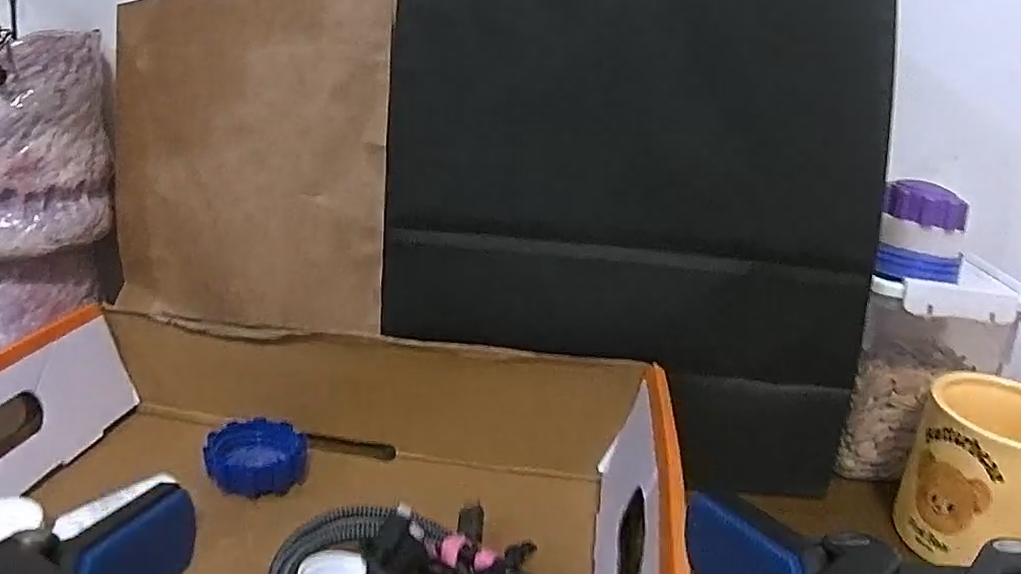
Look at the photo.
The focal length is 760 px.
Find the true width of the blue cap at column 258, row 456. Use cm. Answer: Roughly 5.3 centimetres.
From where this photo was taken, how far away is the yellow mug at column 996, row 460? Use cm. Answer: Roughly 27.6 centimetres.
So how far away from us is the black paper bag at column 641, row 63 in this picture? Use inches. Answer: Roughly 13.4 inches.
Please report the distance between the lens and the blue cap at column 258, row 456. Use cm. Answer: Roughly 36.9 centimetres.
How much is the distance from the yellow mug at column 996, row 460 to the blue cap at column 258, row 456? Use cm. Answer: Roughly 36.2 centimetres.
